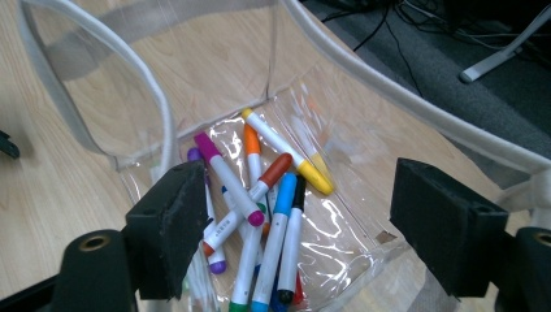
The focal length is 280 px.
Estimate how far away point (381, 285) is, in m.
0.285
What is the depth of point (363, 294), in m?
0.278
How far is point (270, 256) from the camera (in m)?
0.260
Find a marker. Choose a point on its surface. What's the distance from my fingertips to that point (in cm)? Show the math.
Where the fingertips would meet: pixel (297, 172), depth: about 11.2 cm
Marker: pixel (307, 169), depth: about 31.5 cm
Ahead = object depth - fingertip depth = 31.5 - 11.2 = 20.3 cm
Right of the fingertips: about 2.7 cm
Down from the fingertips: about 0.9 cm
Straight-line distance = sqrt(ahead^2 + right^2 + down^2) = sqrt(20.3^2 + 2.7^2 + 0.9^2) = 20.5 cm
